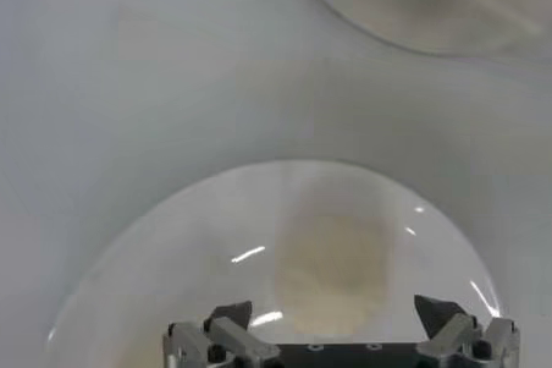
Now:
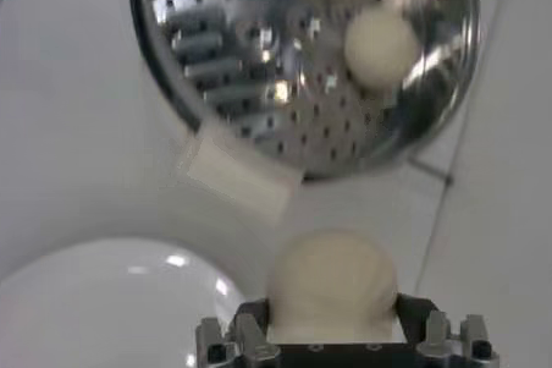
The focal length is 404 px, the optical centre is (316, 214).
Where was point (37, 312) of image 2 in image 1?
[159, 305]
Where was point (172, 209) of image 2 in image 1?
[328, 115]
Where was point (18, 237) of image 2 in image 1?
[110, 189]
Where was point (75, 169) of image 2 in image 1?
[173, 68]
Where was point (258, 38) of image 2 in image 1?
out of view
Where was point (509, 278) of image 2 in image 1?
out of view
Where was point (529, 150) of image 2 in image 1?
out of view
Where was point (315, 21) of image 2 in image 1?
out of view
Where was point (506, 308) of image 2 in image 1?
out of view
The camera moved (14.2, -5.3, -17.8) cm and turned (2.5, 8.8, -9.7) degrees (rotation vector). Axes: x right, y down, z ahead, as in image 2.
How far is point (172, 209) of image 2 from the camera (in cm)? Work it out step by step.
Match in image 1: (328, 115)
Lens distortion: small
With the camera's turn undone = (328, 115) rotated by (-2.5, -8.8, 9.7) degrees = (281, 131)
Shift in x = 281 - 172 = 109 px
Pixels from centre = 281 - 316 = -35 px
Depth = (focal length * move right - pixels from centre * move ahead) / shift = (404 * 14.2 - (-35) * (-17.8)) / 109 = (5736.8 - 623) / 109 = 5113.8 / 109 = 46.9 cm
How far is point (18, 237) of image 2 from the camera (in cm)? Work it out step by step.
Match in image 1: (110, 189)
Lens distortion: small
With the camera's turn undone = (110, 189) rotated by (-2.5, -8.8, 9.7) degrees = (32, 162)
Shift in y = 162 - 237 = -75 px
Pixels from centre = 162 - 214 = -52 px
Depth = (focal length * move down - pixels from centre * move ahead) / shift = (404 * (-5.3) - (-52) * (-17.8)) / (-75) = (-2141.2 - 925.6) / (-75) = -3066.8 / (-75) = 40.9 cm
